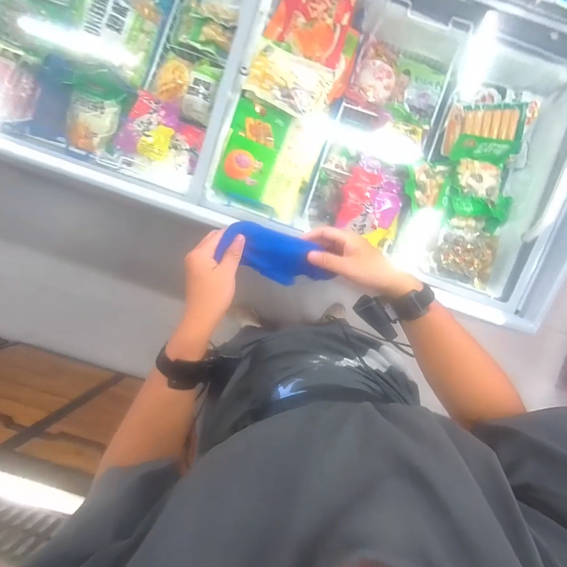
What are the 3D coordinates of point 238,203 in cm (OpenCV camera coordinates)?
(-12.6, -22.2, 80.2)

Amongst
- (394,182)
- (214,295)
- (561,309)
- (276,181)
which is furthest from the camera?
(561,309)

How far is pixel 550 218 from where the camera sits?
29.32 inches

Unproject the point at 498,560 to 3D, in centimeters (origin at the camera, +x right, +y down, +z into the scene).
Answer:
(12.0, 15.6, 16.2)

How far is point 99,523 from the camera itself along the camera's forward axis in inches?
8.87

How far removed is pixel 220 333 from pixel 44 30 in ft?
3.983

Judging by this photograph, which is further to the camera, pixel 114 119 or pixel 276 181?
pixel 114 119

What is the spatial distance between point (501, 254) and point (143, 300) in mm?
1823

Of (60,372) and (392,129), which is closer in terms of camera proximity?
(392,129)

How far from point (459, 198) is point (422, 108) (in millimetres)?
314

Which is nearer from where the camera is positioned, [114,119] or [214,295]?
[214,295]

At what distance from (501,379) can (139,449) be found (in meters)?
0.444

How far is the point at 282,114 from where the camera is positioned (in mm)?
848

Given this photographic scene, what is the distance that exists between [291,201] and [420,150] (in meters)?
0.444

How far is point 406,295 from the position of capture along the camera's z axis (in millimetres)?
377

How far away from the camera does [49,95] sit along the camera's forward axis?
93.1cm

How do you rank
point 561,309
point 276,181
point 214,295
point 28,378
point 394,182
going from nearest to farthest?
point 214,295
point 276,181
point 394,182
point 28,378
point 561,309

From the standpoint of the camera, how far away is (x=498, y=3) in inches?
29.49

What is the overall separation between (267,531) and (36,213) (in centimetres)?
203.0

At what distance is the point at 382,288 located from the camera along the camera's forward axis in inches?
15.12

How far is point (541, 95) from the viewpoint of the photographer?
0.878 metres

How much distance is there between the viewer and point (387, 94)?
91.2cm

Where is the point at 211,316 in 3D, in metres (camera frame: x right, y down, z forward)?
(-0.089, 0.040, 0.355)
